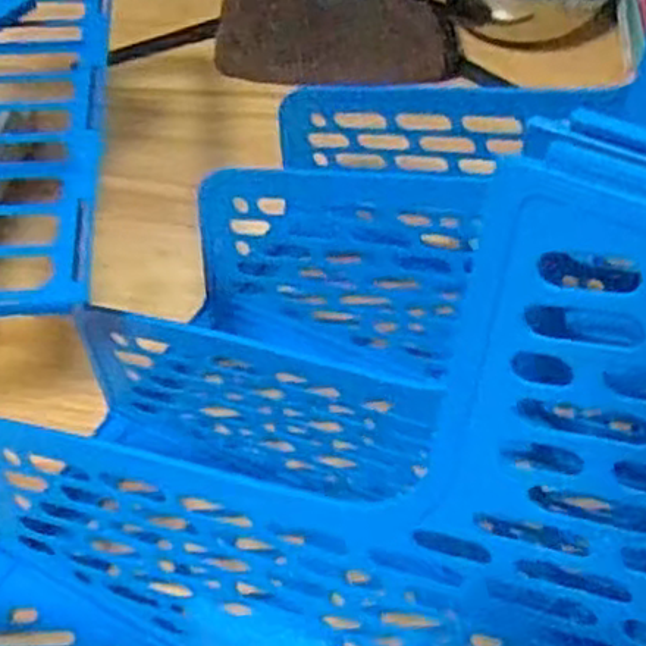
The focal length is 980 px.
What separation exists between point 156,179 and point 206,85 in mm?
85

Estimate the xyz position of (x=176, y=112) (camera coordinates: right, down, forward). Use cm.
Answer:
(-8.8, -12.7, 58.8)

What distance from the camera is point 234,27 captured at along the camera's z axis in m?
0.61

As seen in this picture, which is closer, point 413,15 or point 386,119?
point 386,119

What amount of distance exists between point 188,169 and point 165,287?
8.5cm

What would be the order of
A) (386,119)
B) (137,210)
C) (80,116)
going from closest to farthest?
(80,116)
(386,119)
(137,210)

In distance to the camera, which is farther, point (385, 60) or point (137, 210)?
point (385, 60)

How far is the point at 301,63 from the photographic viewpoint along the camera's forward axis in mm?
613

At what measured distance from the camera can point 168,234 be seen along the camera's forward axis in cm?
53.1

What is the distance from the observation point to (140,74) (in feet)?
2.01

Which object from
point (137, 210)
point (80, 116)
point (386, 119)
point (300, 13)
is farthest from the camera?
point (300, 13)

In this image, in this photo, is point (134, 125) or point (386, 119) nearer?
point (386, 119)

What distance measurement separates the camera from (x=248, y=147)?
1.857 ft

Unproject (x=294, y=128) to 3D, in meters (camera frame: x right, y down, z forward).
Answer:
(-0.014, -0.096, 0.482)

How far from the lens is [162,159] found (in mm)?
564

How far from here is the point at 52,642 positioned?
0.37 m

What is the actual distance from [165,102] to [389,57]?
0.468 feet

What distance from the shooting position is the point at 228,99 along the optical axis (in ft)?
1.95

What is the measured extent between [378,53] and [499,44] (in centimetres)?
7.8

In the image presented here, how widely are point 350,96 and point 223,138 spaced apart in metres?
0.14

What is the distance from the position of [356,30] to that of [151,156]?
0.15 meters

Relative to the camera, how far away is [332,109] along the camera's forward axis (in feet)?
1.52

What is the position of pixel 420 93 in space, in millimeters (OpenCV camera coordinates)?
(43, -101, 434)
